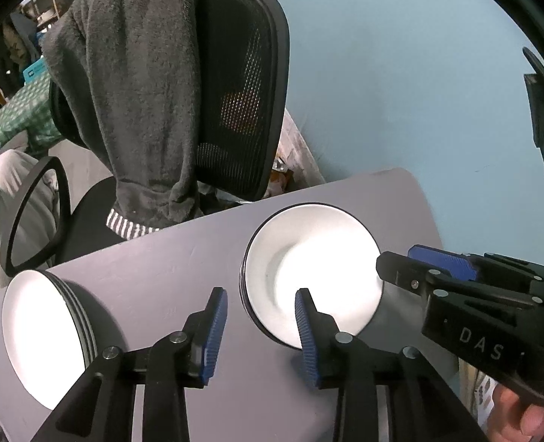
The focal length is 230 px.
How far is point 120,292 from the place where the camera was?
0.671ft

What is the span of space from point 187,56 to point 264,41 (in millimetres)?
91

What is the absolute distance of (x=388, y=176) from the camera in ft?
1.01

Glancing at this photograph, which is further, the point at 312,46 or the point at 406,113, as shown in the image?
the point at 312,46

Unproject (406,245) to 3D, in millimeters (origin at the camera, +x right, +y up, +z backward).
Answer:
(186, -32, -279)

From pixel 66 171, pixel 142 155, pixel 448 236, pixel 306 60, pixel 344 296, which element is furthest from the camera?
pixel 66 171

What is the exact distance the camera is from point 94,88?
0.22m

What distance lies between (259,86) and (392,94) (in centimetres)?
23.7

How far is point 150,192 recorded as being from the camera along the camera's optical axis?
1.386ft

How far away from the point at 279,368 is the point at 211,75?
1.128 feet

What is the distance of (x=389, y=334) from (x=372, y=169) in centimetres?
30.6

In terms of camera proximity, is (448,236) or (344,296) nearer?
(344,296)

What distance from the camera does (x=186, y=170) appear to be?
355 mm

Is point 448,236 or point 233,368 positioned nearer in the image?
point 233,368

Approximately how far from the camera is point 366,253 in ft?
0.56

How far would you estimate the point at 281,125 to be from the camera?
8.95 inches

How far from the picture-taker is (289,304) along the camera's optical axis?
18.5 centimetres

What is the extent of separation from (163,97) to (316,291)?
11.59 inches

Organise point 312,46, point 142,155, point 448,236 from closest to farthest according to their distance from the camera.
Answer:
point 448,236 < point 142,155 < point 312,46

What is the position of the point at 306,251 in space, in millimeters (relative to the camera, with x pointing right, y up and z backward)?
(30, -26, -195)

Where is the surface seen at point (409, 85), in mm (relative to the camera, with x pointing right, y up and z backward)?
(209, 206, -259)

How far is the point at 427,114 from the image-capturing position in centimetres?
25.2

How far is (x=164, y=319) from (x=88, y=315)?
0.333ft
